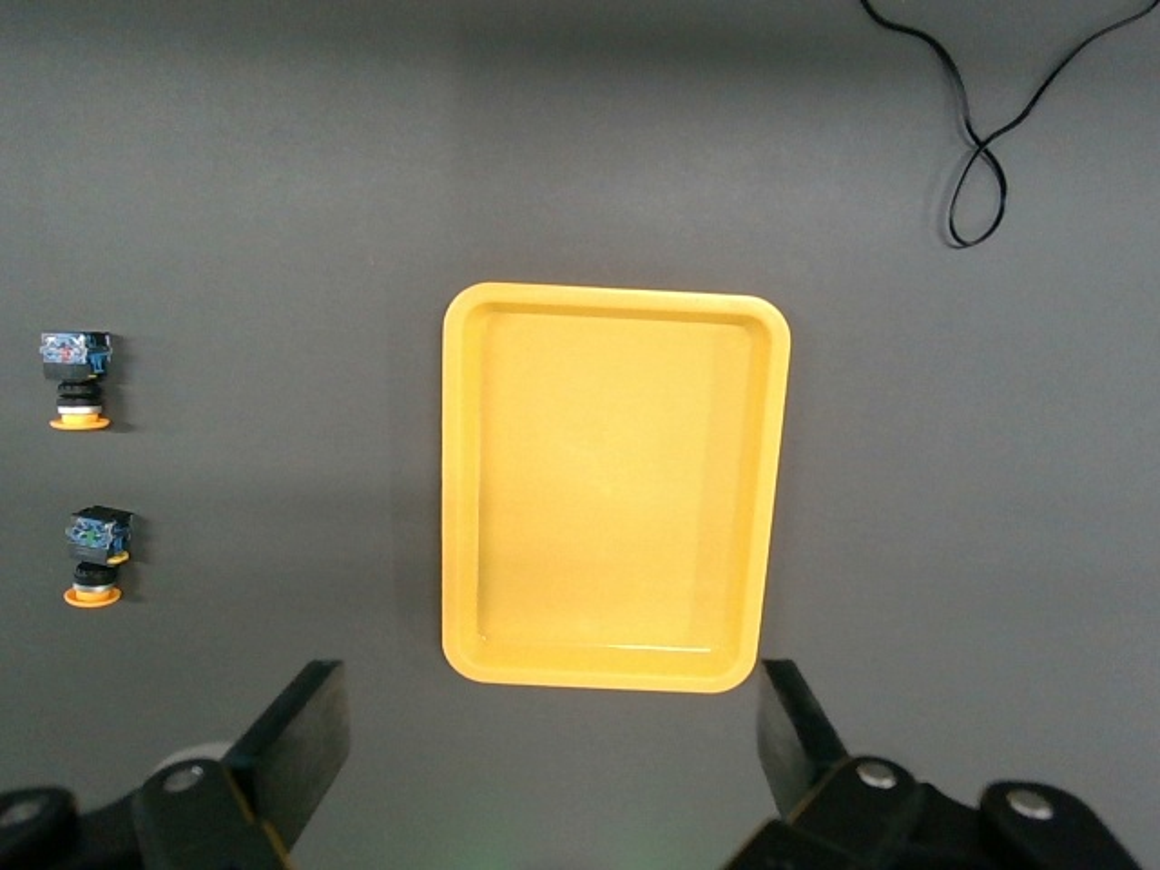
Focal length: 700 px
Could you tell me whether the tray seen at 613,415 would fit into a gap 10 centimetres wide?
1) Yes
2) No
2
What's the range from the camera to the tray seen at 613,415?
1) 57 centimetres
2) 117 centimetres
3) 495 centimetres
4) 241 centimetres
1
